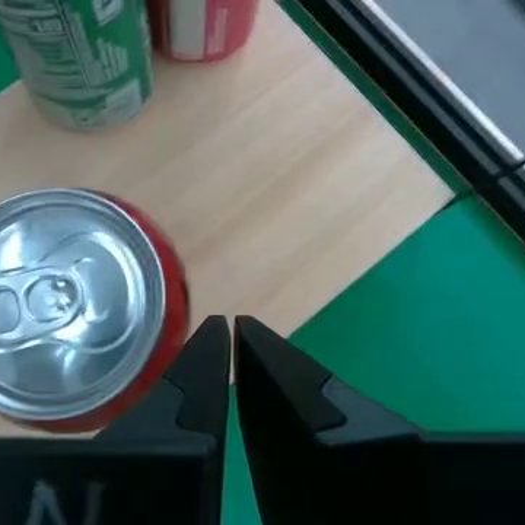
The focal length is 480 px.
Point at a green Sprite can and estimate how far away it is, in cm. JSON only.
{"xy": [78, 41], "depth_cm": 17.4}
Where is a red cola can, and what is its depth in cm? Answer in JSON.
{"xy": [61, 308], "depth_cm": 11.7}
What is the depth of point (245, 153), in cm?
24.9
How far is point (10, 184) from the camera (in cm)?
24.3
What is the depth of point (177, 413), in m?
0.06
